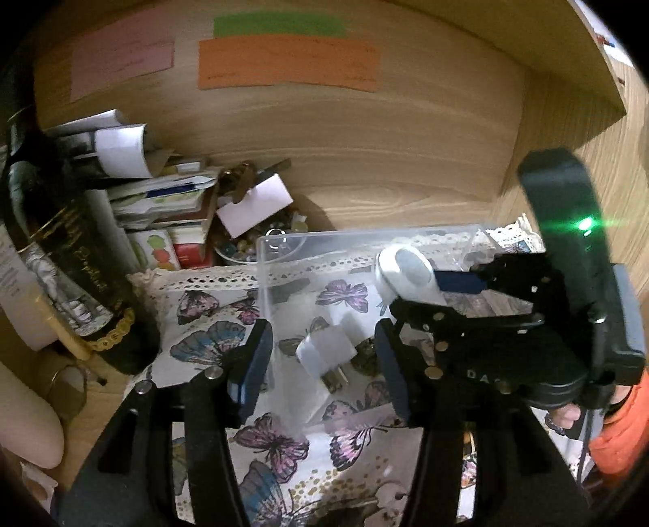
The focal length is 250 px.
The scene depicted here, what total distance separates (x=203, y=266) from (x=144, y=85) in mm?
221

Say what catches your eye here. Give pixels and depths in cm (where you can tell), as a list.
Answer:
- dark wine bottle (68,251)
- butterfly cloth (211,340): 19.9 cm
- clear plastic bin (280,243)
- torch (410,278): 18.1 cm
- white travel adapter (326,350): 17.7 cm

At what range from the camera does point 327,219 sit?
0.358 meters

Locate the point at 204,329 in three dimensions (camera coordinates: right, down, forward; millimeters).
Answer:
(-111, 62, 205)

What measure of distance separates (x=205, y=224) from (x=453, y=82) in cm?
37.1

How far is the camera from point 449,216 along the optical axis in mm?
420

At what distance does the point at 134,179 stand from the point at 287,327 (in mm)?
202

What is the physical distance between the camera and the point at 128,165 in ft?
0.437

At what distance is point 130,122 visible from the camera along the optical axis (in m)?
0.188

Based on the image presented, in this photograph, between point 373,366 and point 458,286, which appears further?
point 373,366

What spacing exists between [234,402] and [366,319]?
0.627 ft

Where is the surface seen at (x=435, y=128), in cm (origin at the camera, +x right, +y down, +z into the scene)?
(16.1, -19.5, 30.0)

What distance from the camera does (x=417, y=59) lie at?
22.6cm

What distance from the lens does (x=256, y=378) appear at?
84 mm

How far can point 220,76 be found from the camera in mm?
195

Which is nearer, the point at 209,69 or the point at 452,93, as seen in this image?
the point at 209,69

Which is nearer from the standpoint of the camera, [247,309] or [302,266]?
[247,309]

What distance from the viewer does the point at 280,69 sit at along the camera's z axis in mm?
210
